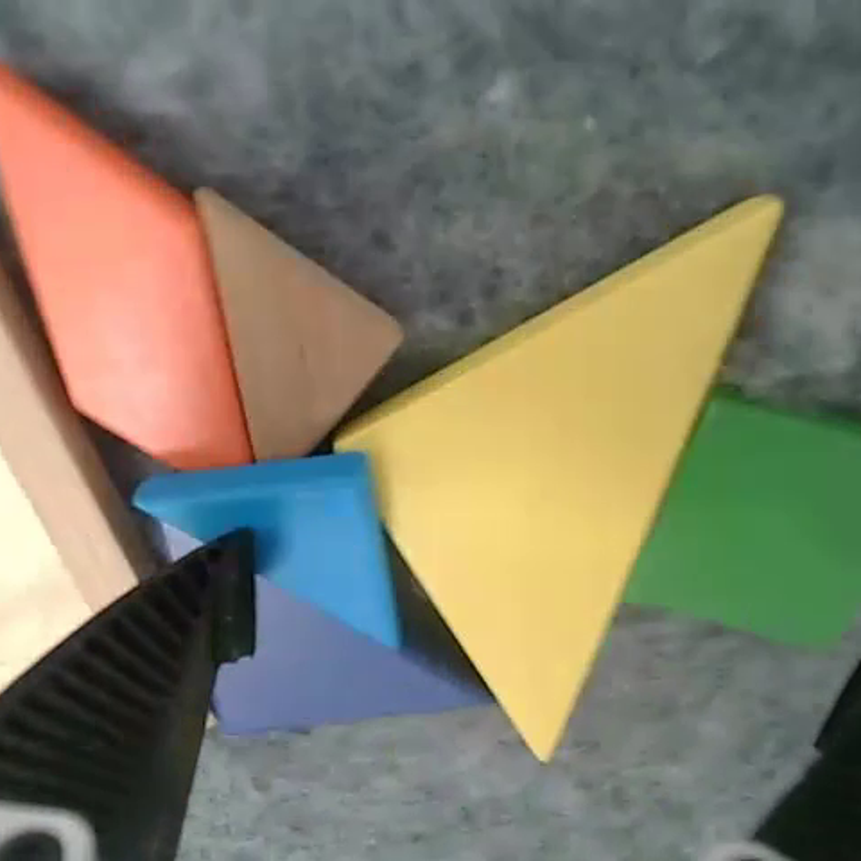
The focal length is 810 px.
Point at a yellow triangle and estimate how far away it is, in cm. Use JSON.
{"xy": [524, 461], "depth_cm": 12.7}
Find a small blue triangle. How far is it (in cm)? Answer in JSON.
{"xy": [309, 506], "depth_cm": 12.1}
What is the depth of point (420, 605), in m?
0.144
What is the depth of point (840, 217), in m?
0.116
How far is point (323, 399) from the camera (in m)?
0.124
